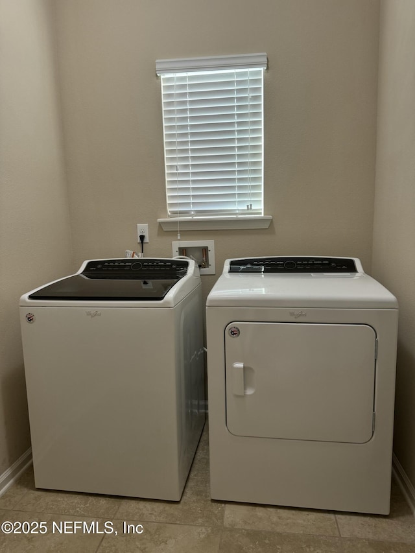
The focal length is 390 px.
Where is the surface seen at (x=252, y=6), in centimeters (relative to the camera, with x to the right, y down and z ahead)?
(23, -139, 203)

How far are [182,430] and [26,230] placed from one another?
118cm

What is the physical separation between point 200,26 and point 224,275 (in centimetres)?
133

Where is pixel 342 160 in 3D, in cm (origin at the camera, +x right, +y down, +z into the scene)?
(71, -61, 208)

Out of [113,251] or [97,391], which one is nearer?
[97,391]

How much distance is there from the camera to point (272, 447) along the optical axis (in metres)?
1.54

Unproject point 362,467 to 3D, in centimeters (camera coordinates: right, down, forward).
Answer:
(59, 73, 149)

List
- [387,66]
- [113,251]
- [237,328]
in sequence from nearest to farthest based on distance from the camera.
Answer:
1. [237,328]
2. [387,66]
3. [113,251]

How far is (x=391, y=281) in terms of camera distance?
183 cm

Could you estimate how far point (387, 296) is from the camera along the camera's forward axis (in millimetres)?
1394

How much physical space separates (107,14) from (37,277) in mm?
1456

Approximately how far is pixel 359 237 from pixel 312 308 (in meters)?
0.88

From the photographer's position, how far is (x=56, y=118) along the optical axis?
7.16 feet

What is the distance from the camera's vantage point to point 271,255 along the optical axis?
2.20 meters

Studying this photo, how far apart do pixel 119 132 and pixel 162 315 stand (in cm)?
122

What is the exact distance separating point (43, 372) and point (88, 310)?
35 cm

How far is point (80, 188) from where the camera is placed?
7.47 feet

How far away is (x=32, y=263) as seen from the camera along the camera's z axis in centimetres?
193

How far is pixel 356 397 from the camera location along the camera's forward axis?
1.45 metres

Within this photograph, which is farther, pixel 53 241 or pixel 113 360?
pixel 53 241

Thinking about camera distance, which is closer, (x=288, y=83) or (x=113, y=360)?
(x=113, y=360)

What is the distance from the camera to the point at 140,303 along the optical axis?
1.52 m

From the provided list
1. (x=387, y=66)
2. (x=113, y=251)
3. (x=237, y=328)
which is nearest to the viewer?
(x=237, y=328)
